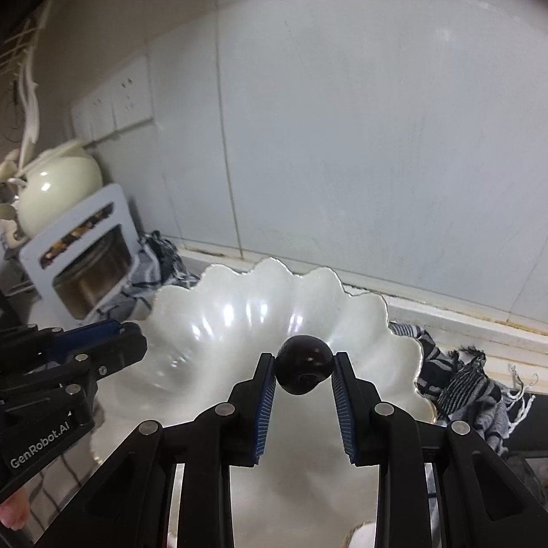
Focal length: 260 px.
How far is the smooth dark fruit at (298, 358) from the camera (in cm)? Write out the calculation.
Physical span ~ 2.5 cm
Edges: (285, 341), (318, 384)
Span in the image = sqrt((318 - 285)**2 + (384 - 341)**2) = 54 px
Distance = focal length * physical span / span in the image = 260 * 2.5 / 54 = 12.0 cm
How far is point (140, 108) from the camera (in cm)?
22.2
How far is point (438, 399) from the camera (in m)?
0.21
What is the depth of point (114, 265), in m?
0.34
